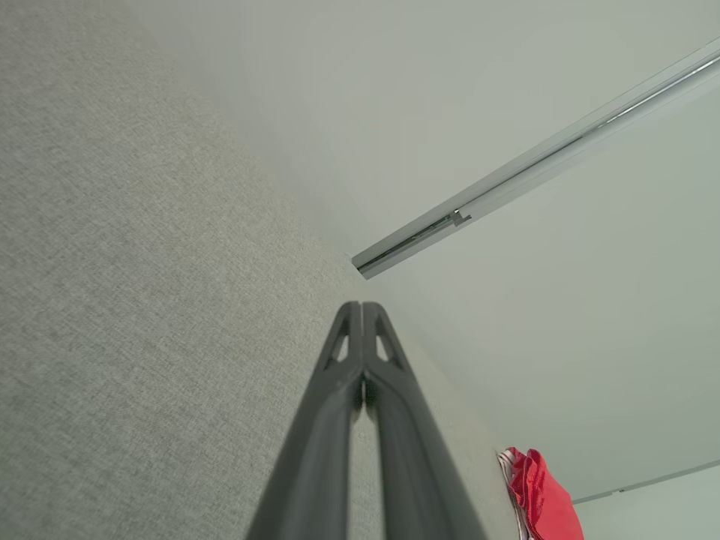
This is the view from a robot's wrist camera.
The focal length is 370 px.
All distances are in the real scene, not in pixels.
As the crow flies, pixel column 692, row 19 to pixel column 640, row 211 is 31.2 cm.
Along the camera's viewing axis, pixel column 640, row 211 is 68.4 cm out.
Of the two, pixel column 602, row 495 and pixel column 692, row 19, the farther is pixel column 602, row 495.
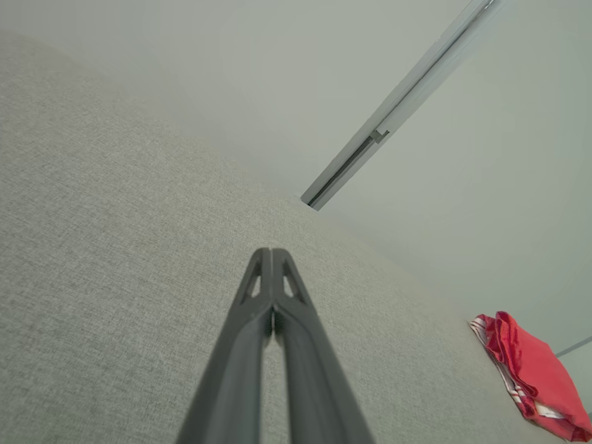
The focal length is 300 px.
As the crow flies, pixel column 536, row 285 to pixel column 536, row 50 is 65.1 cm.
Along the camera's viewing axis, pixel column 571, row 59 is 62.1 cm out.
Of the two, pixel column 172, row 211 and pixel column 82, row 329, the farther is pixel column 172, row 211.
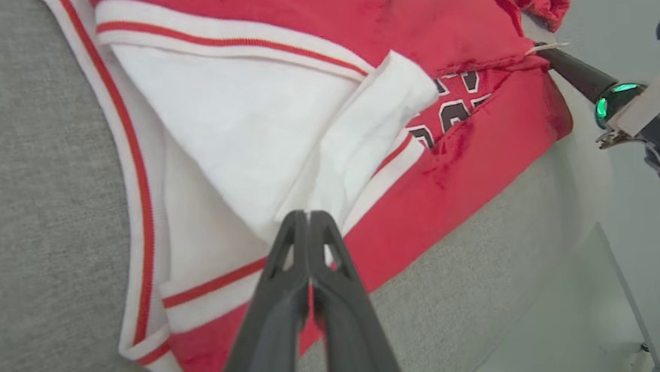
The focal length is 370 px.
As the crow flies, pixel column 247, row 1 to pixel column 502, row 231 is 23.8 cm.
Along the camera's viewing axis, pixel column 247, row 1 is 16.6 cm out.
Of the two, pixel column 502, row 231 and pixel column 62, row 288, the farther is pixel column 502, row 231.
